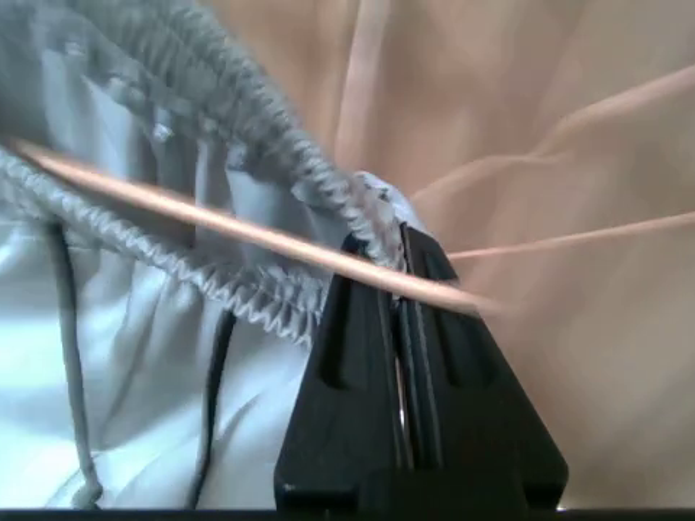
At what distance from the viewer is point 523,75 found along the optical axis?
49.5 centimetres

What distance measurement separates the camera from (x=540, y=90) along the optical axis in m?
0.496

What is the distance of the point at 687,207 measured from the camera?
0.494 m

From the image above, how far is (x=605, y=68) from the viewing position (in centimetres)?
45.6

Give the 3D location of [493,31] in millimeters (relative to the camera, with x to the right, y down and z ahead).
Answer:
(149, -234, 478)

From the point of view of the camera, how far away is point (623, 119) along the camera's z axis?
47.4cm

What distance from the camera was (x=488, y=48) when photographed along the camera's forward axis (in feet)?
1.599

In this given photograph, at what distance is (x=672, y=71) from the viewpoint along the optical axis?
43.1cm

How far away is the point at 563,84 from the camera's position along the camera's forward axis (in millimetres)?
484

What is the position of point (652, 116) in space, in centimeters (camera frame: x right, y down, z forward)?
(30.3, -14.3, 46.1)

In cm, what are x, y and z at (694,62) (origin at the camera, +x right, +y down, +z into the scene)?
(31.4, -17.9, 41.8)

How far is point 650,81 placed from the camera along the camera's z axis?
44.5 cm
